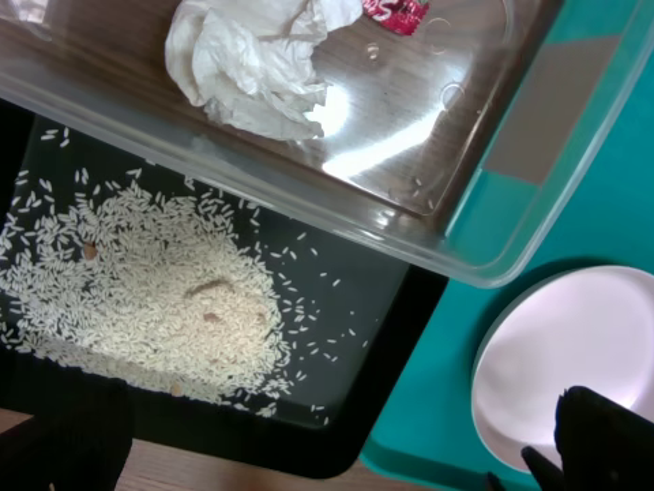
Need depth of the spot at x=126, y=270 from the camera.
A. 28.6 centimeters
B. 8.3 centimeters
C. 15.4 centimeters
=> A
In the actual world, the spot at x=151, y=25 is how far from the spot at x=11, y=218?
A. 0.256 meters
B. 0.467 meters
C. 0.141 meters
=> C
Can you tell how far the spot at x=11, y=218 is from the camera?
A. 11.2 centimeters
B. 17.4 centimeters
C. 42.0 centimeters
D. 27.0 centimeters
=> D
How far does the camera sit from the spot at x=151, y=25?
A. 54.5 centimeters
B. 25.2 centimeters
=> B
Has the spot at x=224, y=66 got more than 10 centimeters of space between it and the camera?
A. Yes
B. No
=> A
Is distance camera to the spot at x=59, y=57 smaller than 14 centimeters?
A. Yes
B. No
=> B
